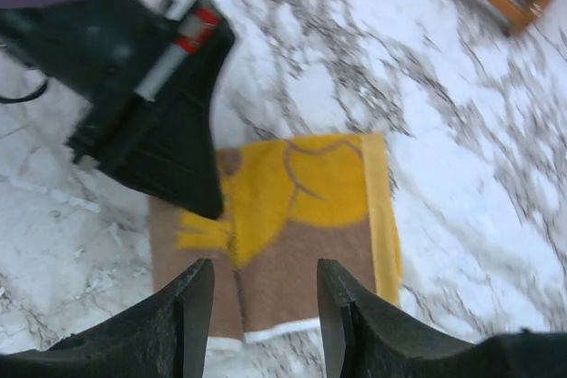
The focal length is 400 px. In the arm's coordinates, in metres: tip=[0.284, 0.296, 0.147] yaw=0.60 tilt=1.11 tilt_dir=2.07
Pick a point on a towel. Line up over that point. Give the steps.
Towel: at (306, 191)
Going straight down, the gripper lands at: (236, 284)
Gap right in the image ≈ 0.048 m
Gap up in the image ≈ 0.065 m
Image right, in the arm's axes = (cos(yaw), sin(yaw)) = (cos(0.60), sin(0.60)) = (0.825, 0.565)
Image up, in the arm's axes = (-sin(yaw), cos(yaw)) = (-0.565, 0.825)
Move = gap right × image right + gap up × image up = 0.048 × (0.825, 0.565) + 0.065 × (-0.565, 0.825) = (0.003, 0.081) m
New position = tip + move = (0.284, 0.296) + (0.003, 0.081) = (0.287, 0.377) m
Length of the move = √(0.003² + 0.081²) = 0.081 m
Already lined up (within 0.02 m)? 0.081 ≥ 0.02, so no
